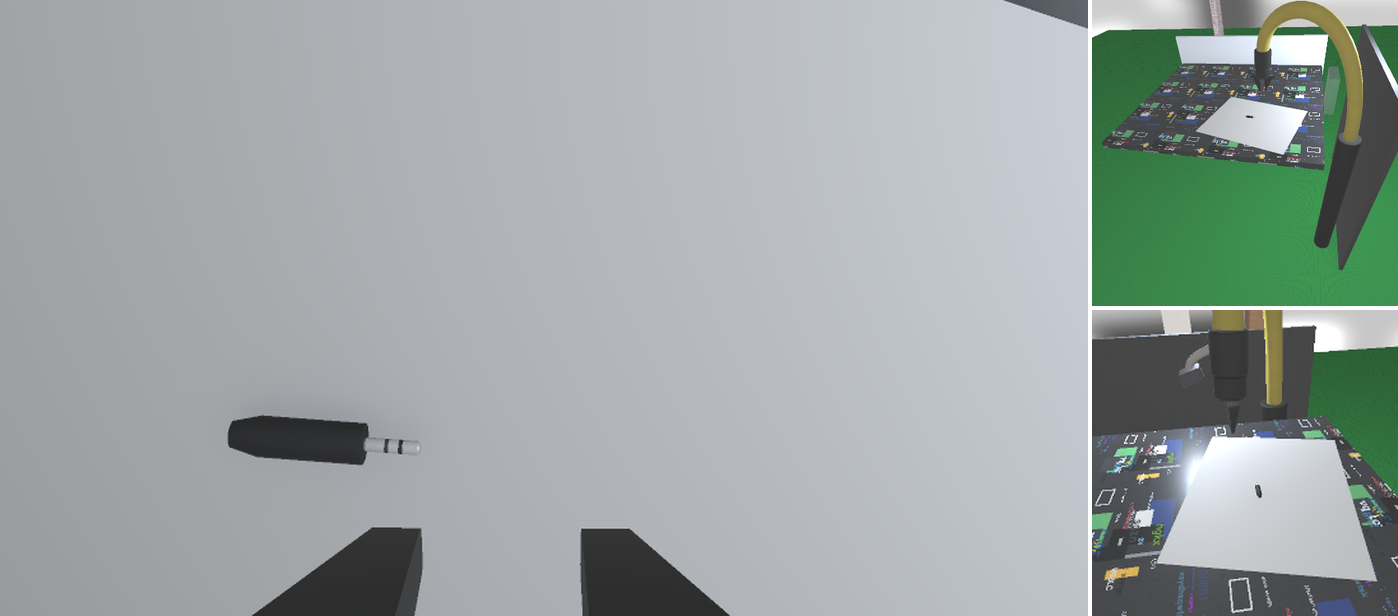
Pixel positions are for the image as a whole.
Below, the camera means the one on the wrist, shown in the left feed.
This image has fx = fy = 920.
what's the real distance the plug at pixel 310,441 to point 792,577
My estimate is 13.0 cm.

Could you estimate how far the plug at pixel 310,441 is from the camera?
Its depth is about 22.6 cm.

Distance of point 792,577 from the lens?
Around 24.4 cm.

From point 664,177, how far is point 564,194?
About 2.4 cm apart.

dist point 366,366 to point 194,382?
It comes to 4.4 cm.

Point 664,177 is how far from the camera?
The depth is 21.5 cm.

